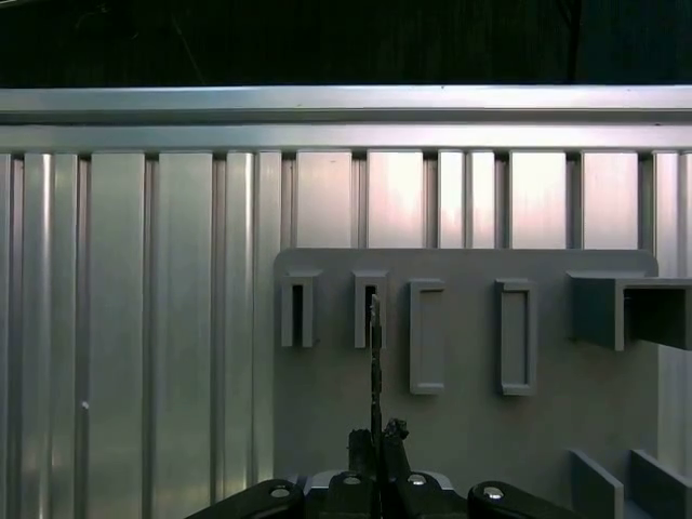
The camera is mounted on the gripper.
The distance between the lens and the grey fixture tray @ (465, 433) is 22.8 centimeters.
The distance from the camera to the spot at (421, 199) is 23.7 centimeters.
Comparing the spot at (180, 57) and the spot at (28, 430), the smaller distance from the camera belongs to the spot at (28, 430).
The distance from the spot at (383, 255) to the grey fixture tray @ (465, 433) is 10.5 centimeters.
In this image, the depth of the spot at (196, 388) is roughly 24.0 centimeters.
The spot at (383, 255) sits 23.1 centimeters from the camera.
